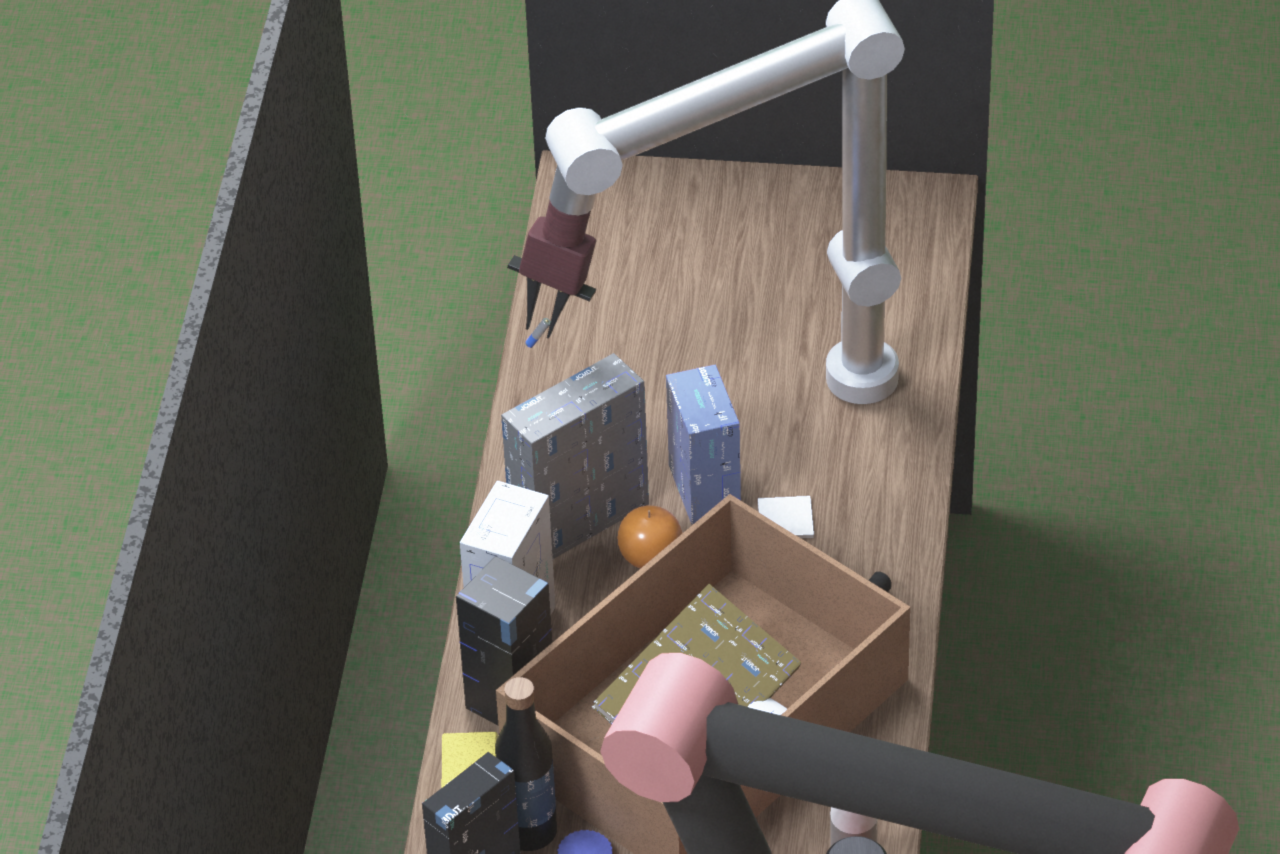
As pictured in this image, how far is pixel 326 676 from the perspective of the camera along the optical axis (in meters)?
5.325

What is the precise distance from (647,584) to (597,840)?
0.308 meters

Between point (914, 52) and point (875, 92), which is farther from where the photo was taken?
point (914, 52)

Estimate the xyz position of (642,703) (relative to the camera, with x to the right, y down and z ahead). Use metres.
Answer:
(0.002, 0.264, 3.975)

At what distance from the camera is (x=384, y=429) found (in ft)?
18.895

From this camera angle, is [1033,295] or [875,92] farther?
[1033,295]

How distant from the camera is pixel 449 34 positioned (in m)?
6.345

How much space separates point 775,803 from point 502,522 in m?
0.425

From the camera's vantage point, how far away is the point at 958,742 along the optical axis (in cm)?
533.8

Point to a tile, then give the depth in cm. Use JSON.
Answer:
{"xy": [789, 514], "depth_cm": 477.4}

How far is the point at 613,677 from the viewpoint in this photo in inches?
181.58

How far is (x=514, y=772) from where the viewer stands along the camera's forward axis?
14.293 feet

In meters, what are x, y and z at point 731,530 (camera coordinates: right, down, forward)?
(0.103, 0.116, 4.670)

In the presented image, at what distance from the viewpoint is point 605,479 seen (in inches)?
185.67

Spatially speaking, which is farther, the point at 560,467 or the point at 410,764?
the point at 410,764

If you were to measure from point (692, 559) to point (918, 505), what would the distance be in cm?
30.8

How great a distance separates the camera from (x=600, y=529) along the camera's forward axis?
4766 millimetres

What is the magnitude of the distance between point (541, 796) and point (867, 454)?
686 mm
